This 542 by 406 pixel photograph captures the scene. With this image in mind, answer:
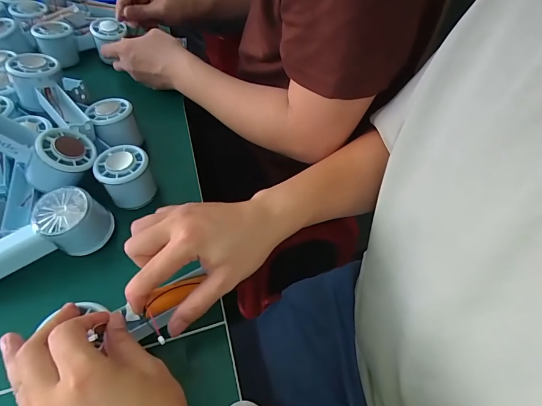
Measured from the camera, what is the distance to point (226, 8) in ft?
2.043

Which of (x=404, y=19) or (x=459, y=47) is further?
(x=404, y=19)

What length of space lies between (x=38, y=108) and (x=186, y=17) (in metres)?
0.301

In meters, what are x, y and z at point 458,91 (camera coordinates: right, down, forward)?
(0.143, -0.085, 0.241)

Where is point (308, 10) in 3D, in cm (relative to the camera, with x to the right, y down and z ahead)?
(3.7, -19.0, 31.7)

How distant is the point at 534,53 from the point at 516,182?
0.083m

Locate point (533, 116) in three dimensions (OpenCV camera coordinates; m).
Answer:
(0.157, -0.052, 0.188)

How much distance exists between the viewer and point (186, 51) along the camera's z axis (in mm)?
494

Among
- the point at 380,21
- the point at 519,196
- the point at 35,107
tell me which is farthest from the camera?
the point at 35,107

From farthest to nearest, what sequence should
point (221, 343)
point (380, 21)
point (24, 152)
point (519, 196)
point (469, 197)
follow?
point (24, 152)
point (221, 343)
point (380, 21)
point (469, 197)
point (519, 196)

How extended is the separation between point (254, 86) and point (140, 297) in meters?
0.297

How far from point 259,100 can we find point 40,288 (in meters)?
0.314

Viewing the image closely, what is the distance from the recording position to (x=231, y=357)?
34.3 cm

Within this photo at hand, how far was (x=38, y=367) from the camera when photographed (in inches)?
9.44

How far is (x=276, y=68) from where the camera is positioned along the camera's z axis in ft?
1.611

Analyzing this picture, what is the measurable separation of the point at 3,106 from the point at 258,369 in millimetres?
488

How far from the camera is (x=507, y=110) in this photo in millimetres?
204

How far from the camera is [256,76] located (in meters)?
0.541

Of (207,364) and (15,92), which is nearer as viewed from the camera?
(207,364)

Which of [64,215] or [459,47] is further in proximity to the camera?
[64,215]

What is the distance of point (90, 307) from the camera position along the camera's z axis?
305mm

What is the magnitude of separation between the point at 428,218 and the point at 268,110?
0.242 m

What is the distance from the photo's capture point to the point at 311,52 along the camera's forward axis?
1.109 feet
